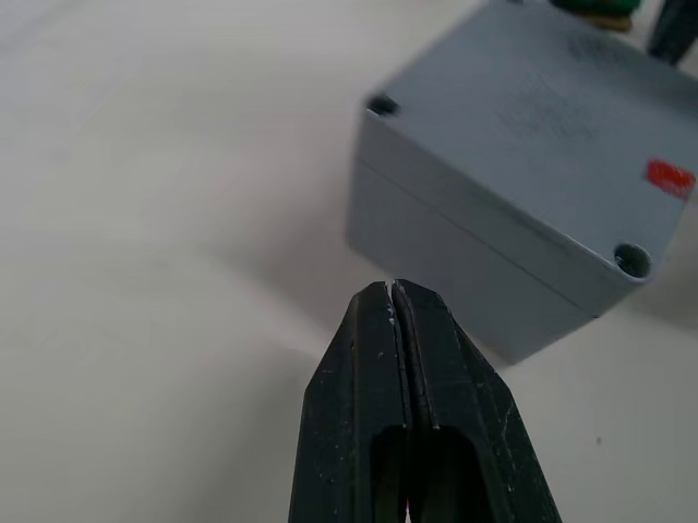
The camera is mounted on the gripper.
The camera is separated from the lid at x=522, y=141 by 10.0 cm.
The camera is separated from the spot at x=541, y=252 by 9.5 cm.
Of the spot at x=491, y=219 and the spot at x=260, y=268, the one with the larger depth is the spot at x=260, y=268.
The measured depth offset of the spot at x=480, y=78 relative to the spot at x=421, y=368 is 4.6 cm.
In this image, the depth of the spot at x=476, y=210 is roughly 9.7 cm.
